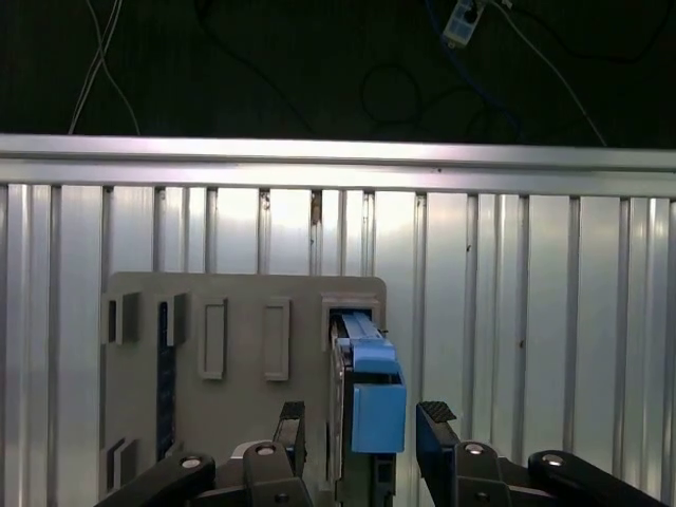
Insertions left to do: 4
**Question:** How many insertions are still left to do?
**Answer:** There are 4 insertions left to do.

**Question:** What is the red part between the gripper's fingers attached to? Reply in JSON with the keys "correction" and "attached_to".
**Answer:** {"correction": "The part between the fingers is blue, not red.", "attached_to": "a narrow dark and metallic piece at the grey plate"}

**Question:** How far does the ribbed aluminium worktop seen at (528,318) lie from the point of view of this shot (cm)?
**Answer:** 32 cm

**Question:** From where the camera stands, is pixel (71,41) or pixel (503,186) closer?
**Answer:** pixel (503,186)

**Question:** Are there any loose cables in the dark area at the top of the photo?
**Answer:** Yes, several cables.

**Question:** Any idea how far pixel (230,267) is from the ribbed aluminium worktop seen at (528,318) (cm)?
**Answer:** 23 cm

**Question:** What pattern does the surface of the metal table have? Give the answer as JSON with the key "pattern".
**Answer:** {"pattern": "parallel ridges and grooves"}

